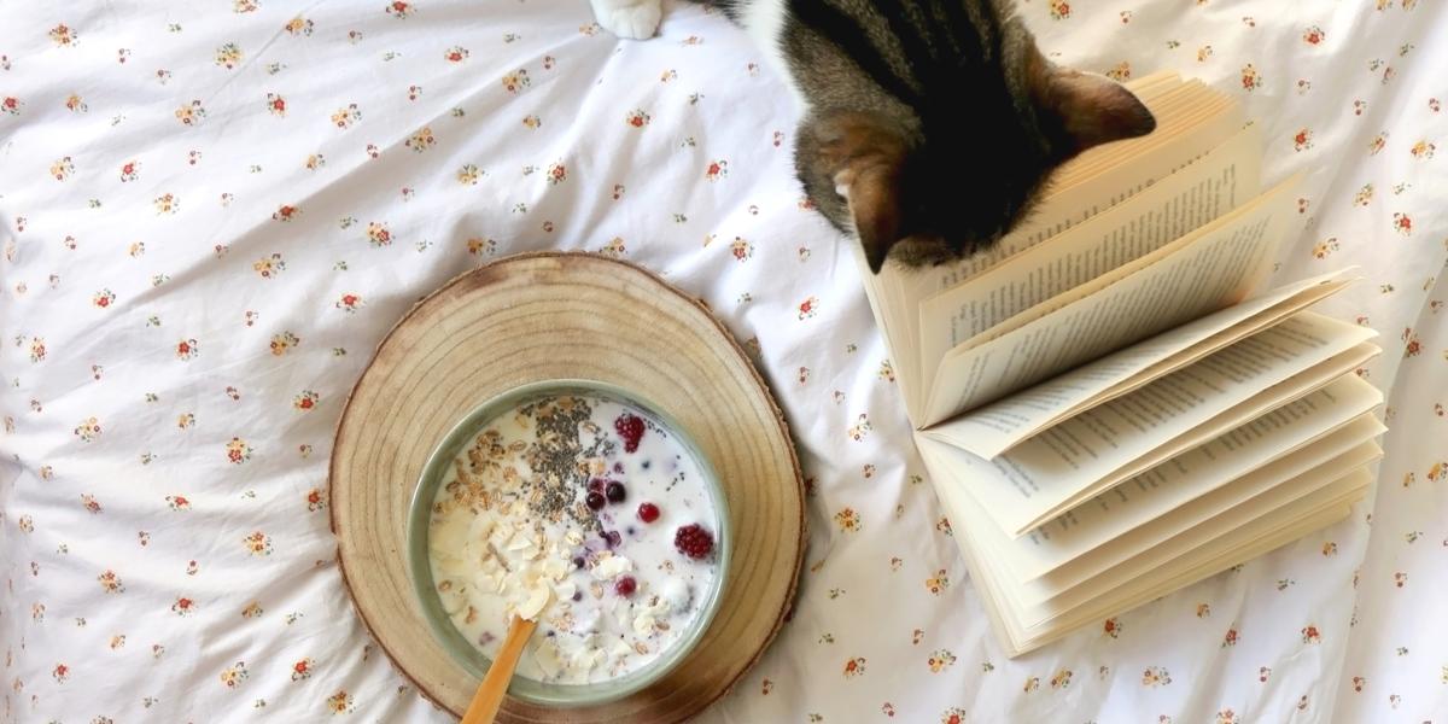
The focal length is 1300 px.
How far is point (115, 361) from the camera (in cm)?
62.5
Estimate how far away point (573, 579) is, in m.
0.582
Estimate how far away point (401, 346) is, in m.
0.612
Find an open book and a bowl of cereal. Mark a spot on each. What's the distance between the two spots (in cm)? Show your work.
Open book: at (1130, 378), depth: about 53.5 cm
Bowl of cereal: at (570, 538), depth: about 58.5 cm
Difference in the image plane: about 24.8 cm
Depth difference = 58.5 - 53.5 = 5.0 cm
Distance = sqrt(difference in the image plane^2 + depth difference^2) = sqrt(24.8^2 + 5.0^2) = 25.3 cm
